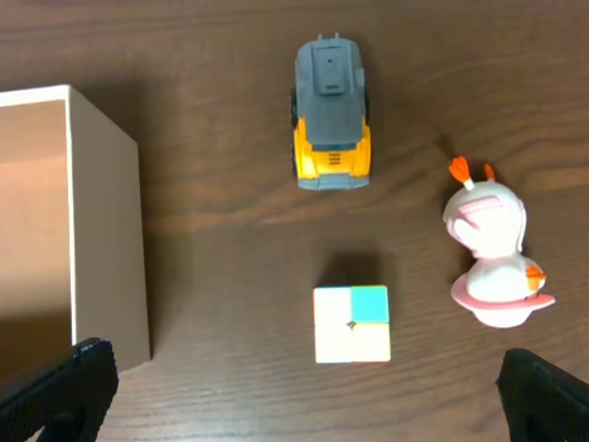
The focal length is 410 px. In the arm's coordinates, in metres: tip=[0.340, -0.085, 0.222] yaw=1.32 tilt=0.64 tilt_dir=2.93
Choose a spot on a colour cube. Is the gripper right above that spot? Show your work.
Colour cube: at (348, 323)
Going straight down, the gripper lands at: (313, 334)
Gap right in the picture ≈ 0.024 m
Gap up in the picture ≈ 0.007 m
Picture right, in the arm's axes = (cos(yaw), sin(yaw)) = (cos(1.32), sin(1.32)) = (0.248, 0.969)
Picture up, in the arm's axes = (-sin(yaw), cos(yaw)) = (-0.969, 0.248)
Move = gap right × picture right + gap up × picture up = 0.024 × (0.248, 0.969) + 0.007 × (-0.969, 0.248) = (-0.001, 0.025) m
New position = tip + move = (0.340, -0.085) + (-0.001, 0.025) = (0.339, -0.060) m
Distance to move = √((-0.001)² + 0.025²) = 0.025 m
Lined up (within 0.02 m)? 0.025 ≥ 0.02, so no
